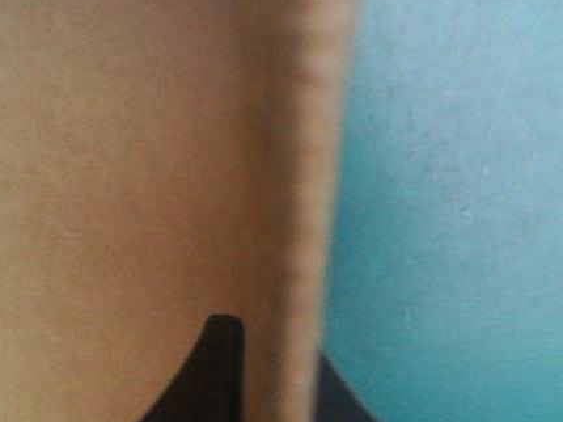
Between point (170, 400) and point (435, 222), the object deeper in the scene is point (435, 222).
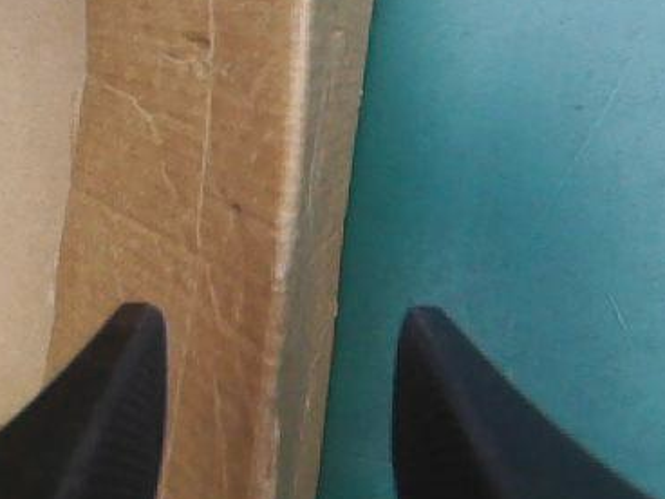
Between point (423, 348) and point (474, 109), the object deeper in the scene is point (474, 109).
